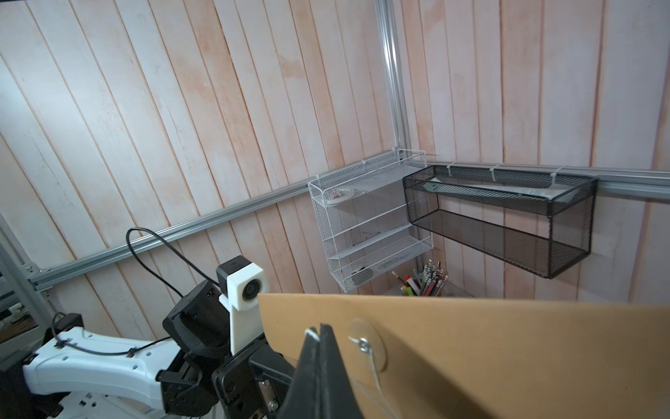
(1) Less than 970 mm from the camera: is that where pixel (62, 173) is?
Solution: Yes
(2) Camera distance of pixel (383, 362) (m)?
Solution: About 0.102 m from the camera.
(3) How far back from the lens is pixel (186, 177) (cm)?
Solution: Around 61.1 cm.
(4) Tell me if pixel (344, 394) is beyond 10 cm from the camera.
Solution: No
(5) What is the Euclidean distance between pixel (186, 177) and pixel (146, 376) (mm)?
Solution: Somewhere around 441 mm.
